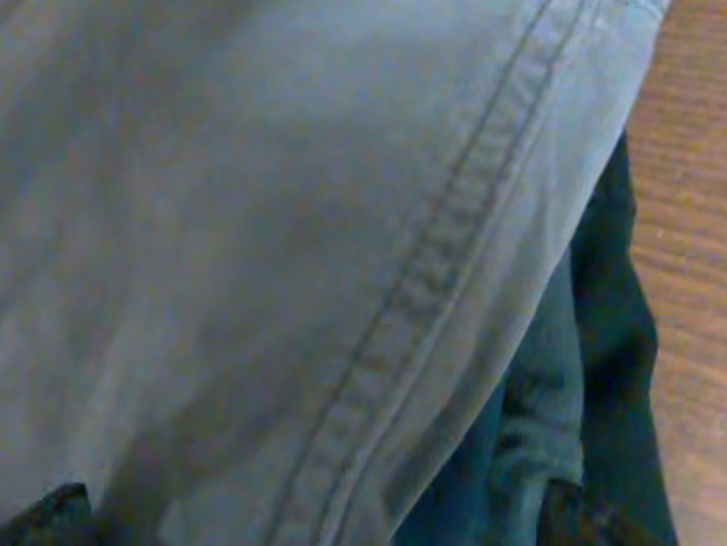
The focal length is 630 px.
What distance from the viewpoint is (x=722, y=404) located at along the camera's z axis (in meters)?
0.15

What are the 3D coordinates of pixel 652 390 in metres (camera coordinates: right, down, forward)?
(0.072, 0.029, 0.159)

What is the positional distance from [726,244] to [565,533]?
0.369ft

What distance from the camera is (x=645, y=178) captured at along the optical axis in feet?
0.55

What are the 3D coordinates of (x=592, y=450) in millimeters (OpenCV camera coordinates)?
(54, 42, 149)

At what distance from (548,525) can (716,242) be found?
0.359ft

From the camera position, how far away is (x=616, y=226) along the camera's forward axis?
0.16 meters

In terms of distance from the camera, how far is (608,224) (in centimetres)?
15.9

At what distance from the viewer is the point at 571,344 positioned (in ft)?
0.48

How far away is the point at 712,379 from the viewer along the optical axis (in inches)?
6.15

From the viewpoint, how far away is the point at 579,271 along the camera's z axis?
0.506 ft

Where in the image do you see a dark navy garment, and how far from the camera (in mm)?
(581, 427), 149 mm

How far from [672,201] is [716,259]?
0.02 m

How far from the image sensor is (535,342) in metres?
0.14
